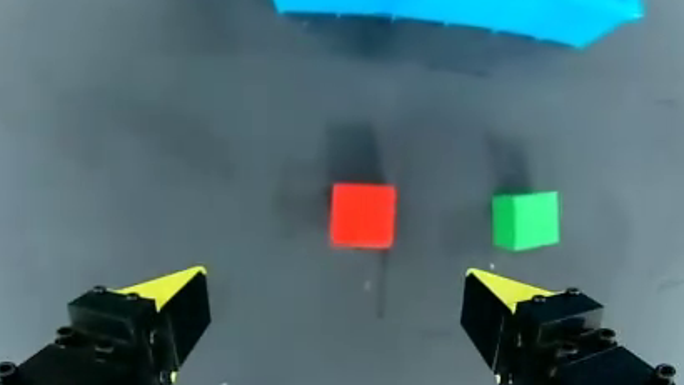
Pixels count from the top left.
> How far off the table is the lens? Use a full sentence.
The camera is 19.9 centimetres above the table.
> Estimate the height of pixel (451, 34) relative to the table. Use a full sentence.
Pixel (451, 34) is 0.0 centimetres above the table.
